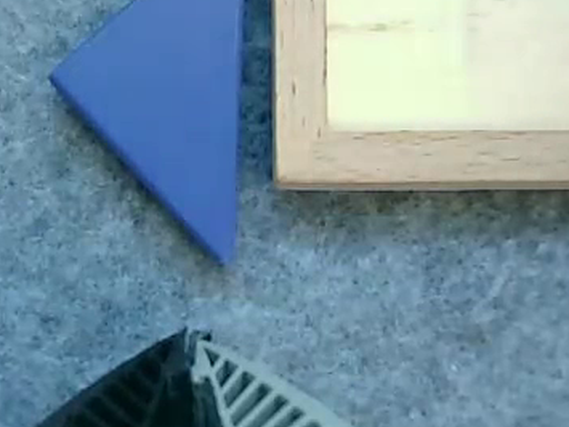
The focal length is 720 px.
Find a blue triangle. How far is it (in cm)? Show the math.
Pixel: (156, 81)
Edge pixels: (51, 79), (239, 85)
Apparent size = sqrt((239 - 51)^2 + (85 - 79)^2) = 188 px
Real size ≈ 3.3 cm
Depth = focal length * real size / apparent size = 720 * 3.3 / 188 = 12.6 cm
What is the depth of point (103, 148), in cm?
13.6
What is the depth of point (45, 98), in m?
0.137
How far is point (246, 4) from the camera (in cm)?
13.8
